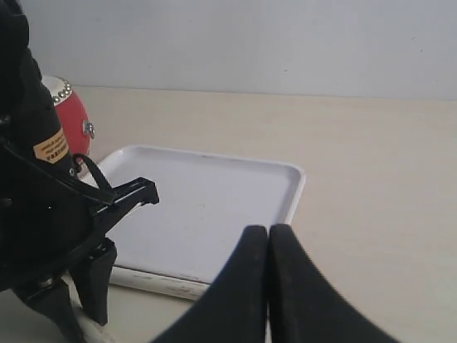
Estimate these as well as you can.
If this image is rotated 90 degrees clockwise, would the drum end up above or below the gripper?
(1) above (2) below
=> 1
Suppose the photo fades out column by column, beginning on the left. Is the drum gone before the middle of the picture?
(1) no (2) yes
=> 2
